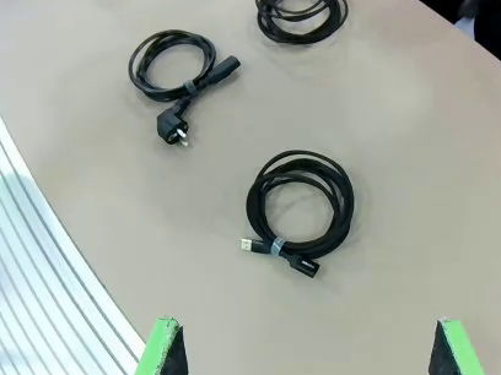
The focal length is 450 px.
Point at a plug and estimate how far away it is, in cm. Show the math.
Pixel: (172, 126)
Edges: (157, 125), (188, 125)
Apparent size = 188 − 157 = 31 px
Actual size ≈ 4.0 cm
Distance from the camera = focal length × actual size ÷ apparent size = 450 × 4.0 ÷ 31 = 58.1 cm
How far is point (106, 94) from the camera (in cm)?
61.0
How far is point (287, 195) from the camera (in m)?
0.539
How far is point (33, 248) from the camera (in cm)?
71.0
